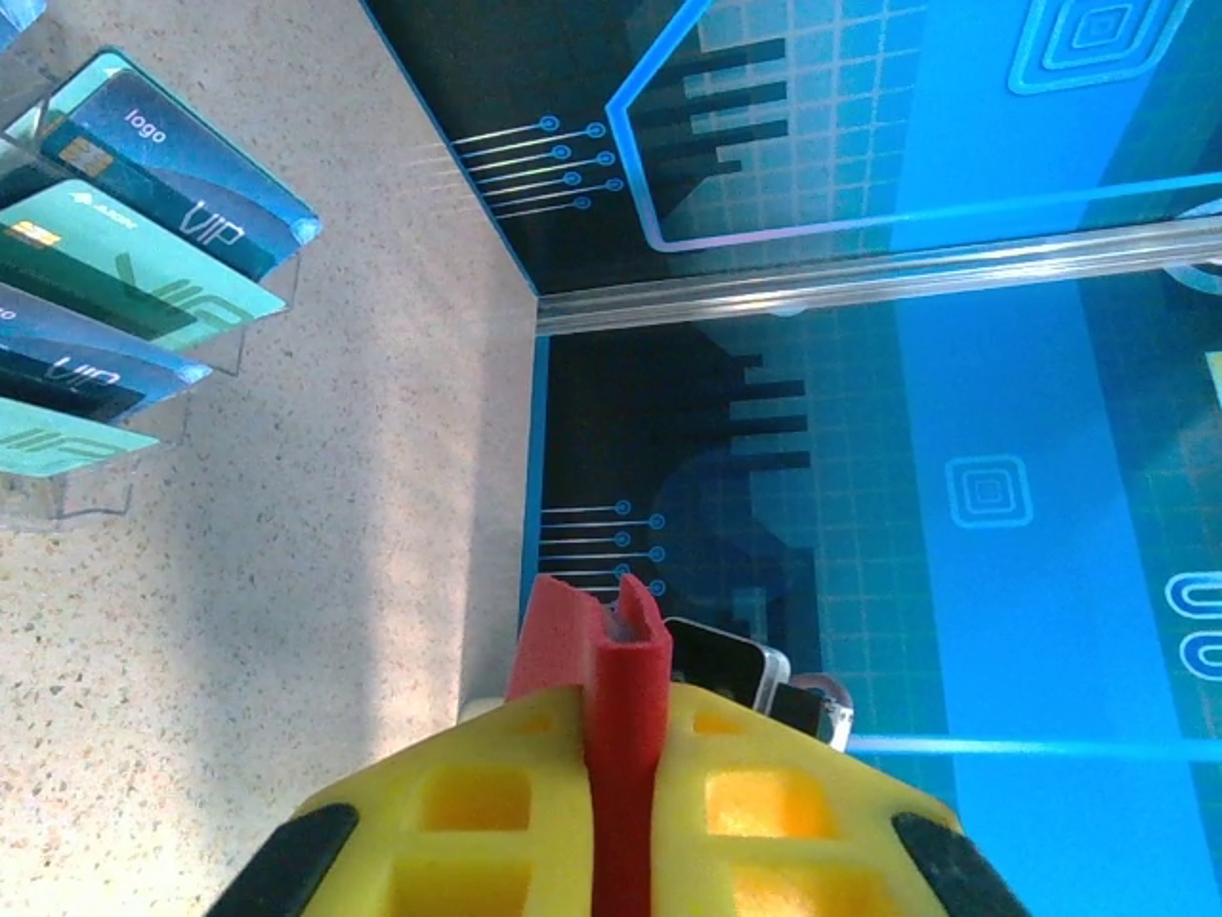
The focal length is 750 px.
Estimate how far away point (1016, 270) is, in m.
0.822
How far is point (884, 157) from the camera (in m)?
0.715
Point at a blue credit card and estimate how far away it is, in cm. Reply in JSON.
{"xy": [142, 148], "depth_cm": 20.9}
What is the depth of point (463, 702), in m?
0.610
